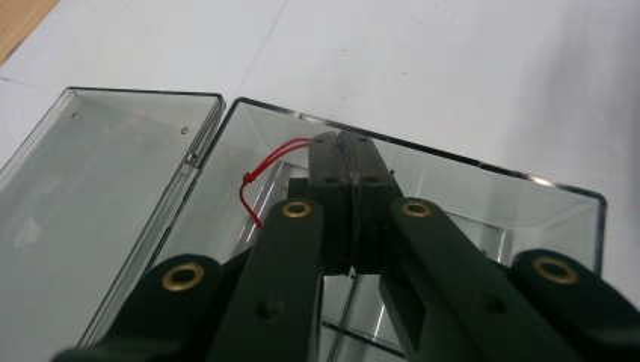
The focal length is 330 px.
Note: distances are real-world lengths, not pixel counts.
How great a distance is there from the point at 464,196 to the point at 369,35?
4.32 inches

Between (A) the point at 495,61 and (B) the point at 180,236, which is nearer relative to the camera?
(B) the point at 180,236

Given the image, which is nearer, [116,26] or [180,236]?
[180,236]

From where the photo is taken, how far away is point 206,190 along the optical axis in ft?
0.381

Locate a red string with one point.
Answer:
[249,178]

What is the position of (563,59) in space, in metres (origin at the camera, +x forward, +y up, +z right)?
(0.166, 0.062, 0.124)

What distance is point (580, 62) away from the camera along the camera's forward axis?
164mm

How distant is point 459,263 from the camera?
6.0 cm

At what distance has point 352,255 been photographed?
0.292 feet

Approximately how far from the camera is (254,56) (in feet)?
0.607

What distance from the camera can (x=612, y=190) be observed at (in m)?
0.139

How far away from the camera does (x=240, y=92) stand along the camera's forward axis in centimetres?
17.6

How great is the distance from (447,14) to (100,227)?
0.699ft

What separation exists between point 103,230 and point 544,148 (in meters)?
0.208

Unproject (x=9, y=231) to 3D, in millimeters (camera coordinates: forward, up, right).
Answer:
(157, -24, -150)

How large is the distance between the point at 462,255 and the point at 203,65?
0.175 metres

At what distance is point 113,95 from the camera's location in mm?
183

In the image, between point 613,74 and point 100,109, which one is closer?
point 613,74
